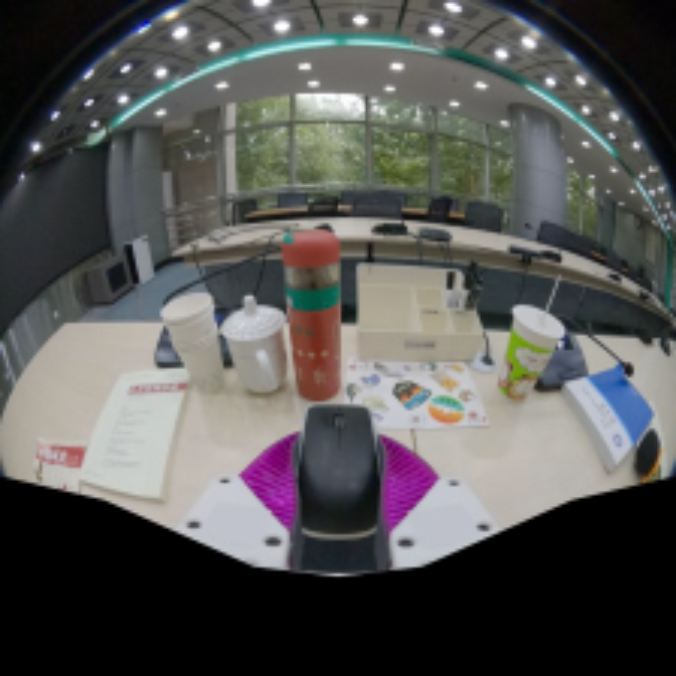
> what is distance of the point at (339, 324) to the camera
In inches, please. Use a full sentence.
The z-distance from the camera to the point at (339, 324) is 12.8 in.
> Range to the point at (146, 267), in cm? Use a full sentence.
From the lens, the point at (146, 267) is about 327.7 cm away.
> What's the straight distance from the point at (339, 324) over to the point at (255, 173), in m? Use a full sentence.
Between the point at (339, 324) and the point at (255, 173), the distance is 5.192 m.
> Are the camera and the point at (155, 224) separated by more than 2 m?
yep
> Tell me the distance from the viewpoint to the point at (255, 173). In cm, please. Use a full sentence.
The z-distance from the camera to the point at (255, 173) is 416.1 cm.
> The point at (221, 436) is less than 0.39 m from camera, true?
yep
